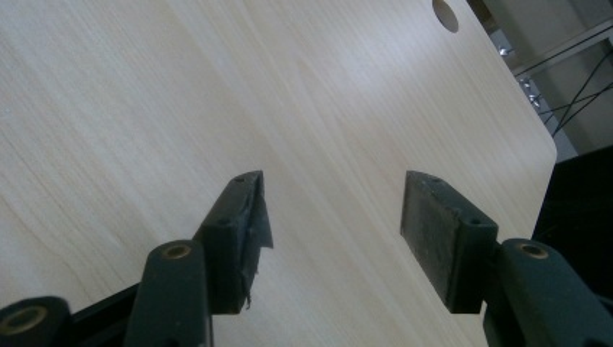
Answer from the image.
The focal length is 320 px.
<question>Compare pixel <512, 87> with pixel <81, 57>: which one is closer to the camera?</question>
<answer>pixel <81, 57></answer>
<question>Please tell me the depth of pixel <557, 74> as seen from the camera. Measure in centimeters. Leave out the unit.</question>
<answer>73.0</answer>
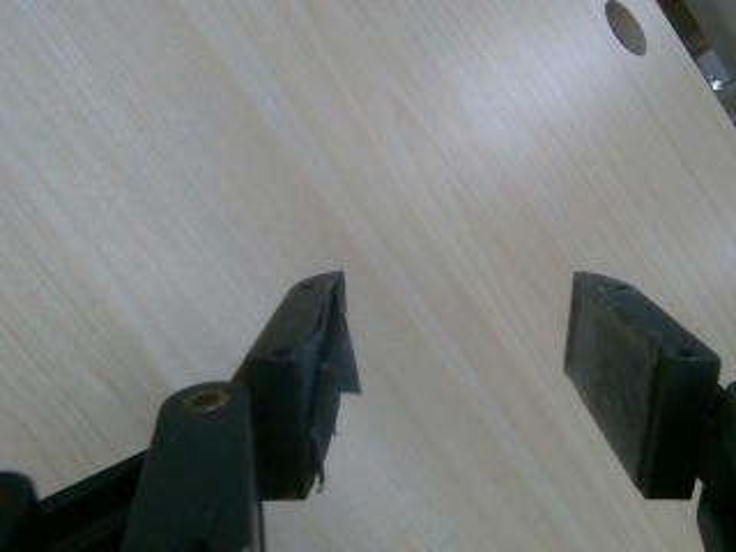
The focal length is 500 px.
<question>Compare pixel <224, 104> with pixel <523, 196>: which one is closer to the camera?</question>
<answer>pixel <224, 104></answer>
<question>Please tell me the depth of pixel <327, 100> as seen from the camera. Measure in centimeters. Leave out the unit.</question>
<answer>21.8</answer>
